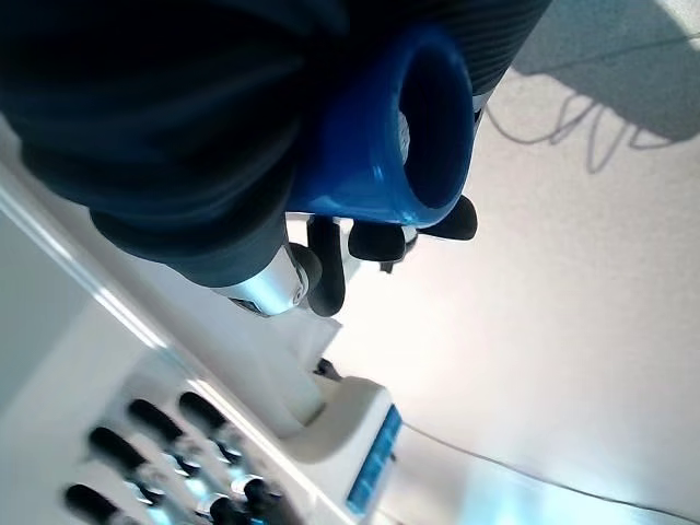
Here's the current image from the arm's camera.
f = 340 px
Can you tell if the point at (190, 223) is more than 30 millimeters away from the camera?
Yes

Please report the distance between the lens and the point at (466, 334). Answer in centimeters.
I'd say 79.7 centimeters.

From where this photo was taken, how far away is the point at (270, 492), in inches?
I'd estimate 8.1 inches.

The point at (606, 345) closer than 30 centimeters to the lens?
No

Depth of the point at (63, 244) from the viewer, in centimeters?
Depth: 14.7 centimeters.

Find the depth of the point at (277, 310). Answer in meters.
The camera is 0.103 meters from the point at (277, 310).

